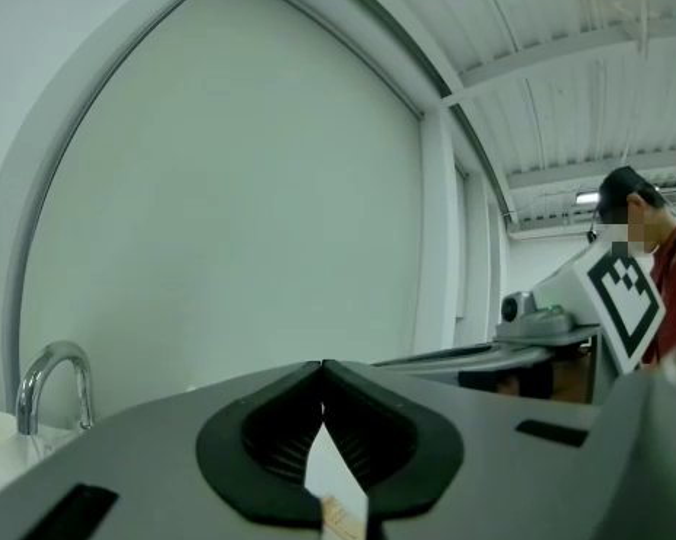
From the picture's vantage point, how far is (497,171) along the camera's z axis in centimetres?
193.5

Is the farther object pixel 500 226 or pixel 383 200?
pixel 500 226

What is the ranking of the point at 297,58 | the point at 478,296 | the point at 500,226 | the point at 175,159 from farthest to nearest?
1. the point at 500,226
2. the point at 478,296
3. the point at 297,58
4. the point at 175,159

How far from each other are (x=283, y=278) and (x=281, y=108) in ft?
1.844

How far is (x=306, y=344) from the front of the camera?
670 millimetres

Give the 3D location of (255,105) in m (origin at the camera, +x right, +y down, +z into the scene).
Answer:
(-0.246, -0.505, 0.543)

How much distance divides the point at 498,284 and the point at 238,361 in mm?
2698

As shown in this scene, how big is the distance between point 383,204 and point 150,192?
873 millimetres

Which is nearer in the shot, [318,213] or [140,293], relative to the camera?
[140,293]

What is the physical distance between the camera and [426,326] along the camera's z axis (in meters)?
1.150

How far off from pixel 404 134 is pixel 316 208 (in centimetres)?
89.5

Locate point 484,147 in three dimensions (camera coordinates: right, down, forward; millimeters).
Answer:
(1372, -1113, 1672)

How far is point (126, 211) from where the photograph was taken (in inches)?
13.43

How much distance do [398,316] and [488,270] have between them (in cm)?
132.5

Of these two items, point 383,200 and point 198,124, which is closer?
point 198,124

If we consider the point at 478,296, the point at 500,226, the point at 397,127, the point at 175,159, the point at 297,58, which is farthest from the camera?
the point at 500,226

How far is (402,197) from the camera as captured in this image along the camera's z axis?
1.094m

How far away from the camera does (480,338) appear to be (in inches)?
68.06

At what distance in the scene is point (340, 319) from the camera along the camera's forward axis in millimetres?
770

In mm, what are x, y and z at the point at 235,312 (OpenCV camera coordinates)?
(-260, 110, 518)

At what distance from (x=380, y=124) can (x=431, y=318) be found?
1059 millimetres

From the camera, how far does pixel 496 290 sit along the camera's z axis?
7.313ft

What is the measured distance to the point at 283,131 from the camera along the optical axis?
2.014 ft
